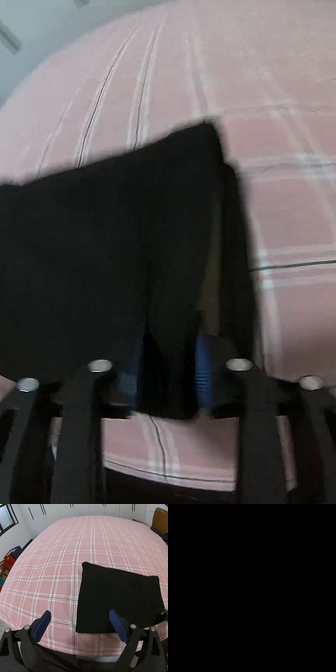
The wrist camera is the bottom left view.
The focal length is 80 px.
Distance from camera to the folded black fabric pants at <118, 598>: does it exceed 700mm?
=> no
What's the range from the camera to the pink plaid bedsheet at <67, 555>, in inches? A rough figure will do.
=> 16in
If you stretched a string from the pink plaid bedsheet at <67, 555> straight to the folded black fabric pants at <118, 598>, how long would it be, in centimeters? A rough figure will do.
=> 34cm
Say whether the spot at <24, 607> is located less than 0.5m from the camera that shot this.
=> yes
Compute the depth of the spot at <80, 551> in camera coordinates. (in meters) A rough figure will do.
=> 0.42m
